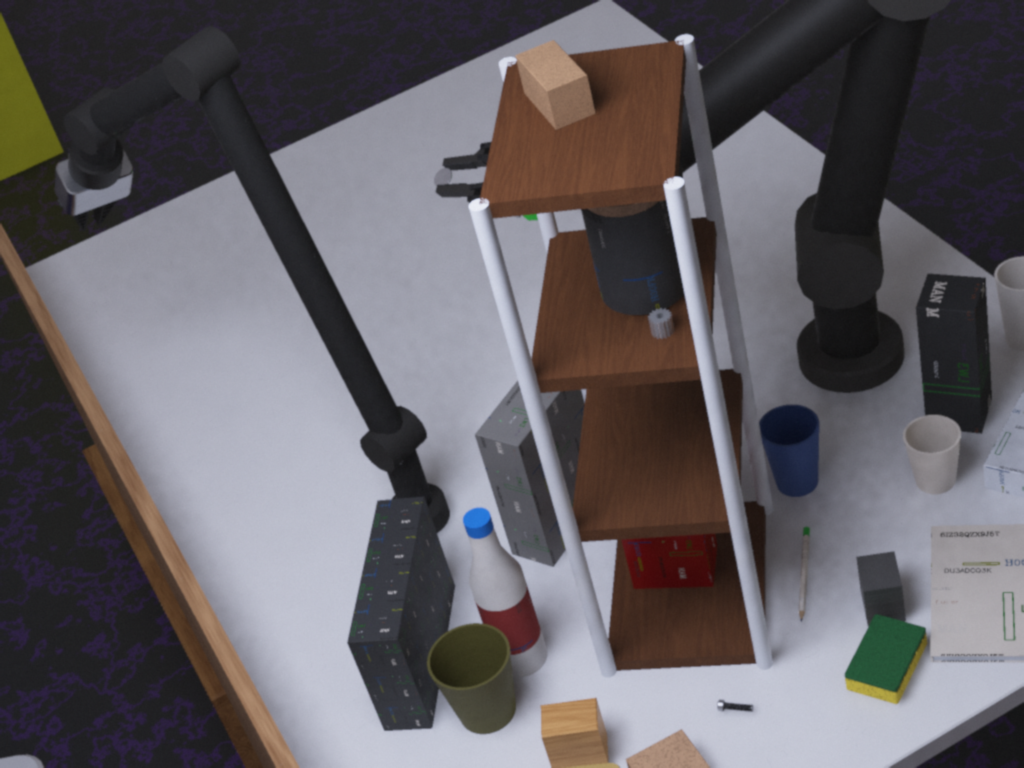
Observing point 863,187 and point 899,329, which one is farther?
point 899,329

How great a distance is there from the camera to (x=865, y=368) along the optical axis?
2.237 m

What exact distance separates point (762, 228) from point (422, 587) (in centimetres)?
82.9

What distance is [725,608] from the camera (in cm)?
202.2

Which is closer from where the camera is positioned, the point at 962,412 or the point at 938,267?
the point at 962,412

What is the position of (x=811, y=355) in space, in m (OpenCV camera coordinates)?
(0.378, -0.036, 2.276)

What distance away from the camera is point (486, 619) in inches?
77.87

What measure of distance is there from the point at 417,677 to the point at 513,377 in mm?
573

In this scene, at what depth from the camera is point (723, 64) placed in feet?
6.383

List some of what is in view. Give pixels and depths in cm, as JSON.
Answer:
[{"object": "box", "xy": [555, 84], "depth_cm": 162.9}, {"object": "block", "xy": [574, 733], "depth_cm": 187.8}]

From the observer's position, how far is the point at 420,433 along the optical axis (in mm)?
2154

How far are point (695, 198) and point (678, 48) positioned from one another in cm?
92.8

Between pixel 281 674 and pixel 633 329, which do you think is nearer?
pixel 633 329

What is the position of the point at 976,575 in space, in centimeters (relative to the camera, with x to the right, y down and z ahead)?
(51.2, 21.1, 198.7)

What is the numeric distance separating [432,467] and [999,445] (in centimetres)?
70.8

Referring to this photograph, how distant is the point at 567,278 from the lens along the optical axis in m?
1.834

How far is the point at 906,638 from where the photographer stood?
1924mm

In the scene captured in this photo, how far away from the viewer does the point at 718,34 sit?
14.106 ft
